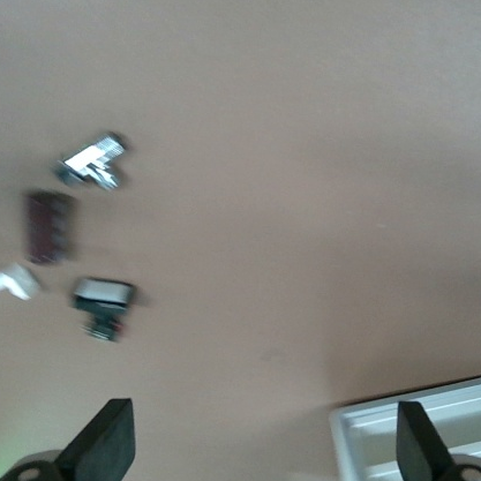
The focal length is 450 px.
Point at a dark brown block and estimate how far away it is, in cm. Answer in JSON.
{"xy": [47, 226], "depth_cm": 38.3}
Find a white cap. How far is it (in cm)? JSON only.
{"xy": [103, 300], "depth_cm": 41.0}
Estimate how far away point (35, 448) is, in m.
0.51
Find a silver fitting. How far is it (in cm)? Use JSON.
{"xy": [94, 163], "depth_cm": 36.9}
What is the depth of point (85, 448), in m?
0.12
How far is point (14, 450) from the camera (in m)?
0.51
